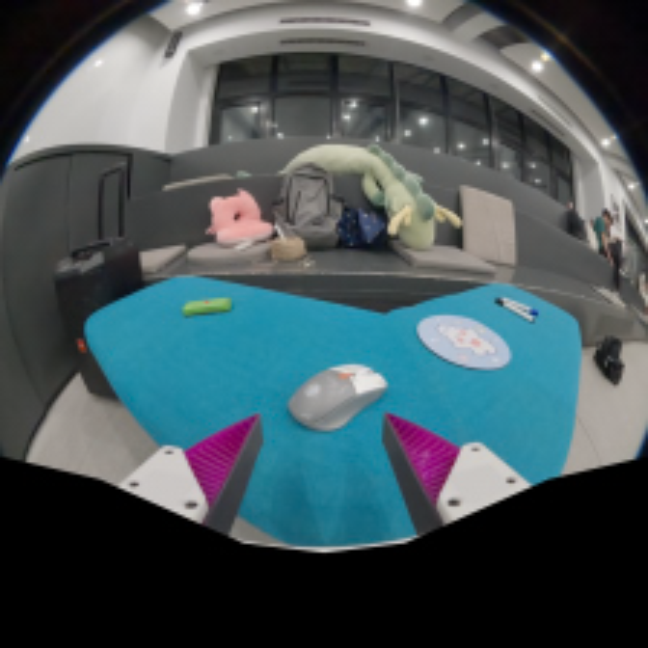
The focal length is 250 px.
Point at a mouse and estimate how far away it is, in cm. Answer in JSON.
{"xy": [328, 400], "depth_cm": 26.9}
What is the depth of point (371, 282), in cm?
86.2
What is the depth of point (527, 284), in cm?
90.7
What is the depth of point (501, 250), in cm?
129.4
